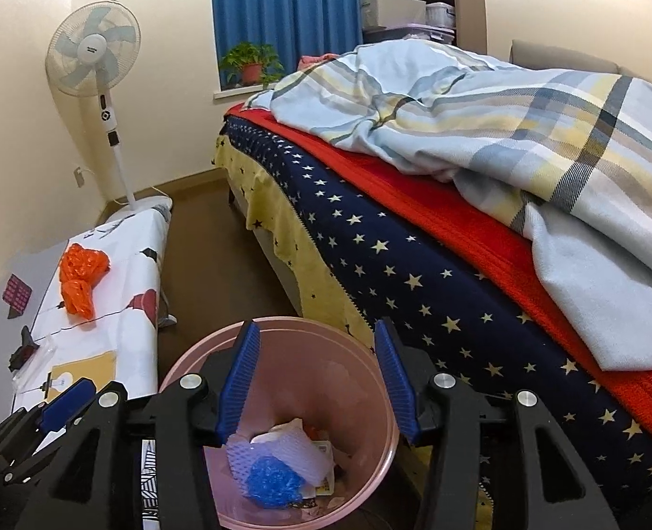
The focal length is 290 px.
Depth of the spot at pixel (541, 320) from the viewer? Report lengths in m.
0.124 metres

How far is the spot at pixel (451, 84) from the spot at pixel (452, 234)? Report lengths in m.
0.373 metres

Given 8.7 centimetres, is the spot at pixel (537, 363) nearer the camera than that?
no

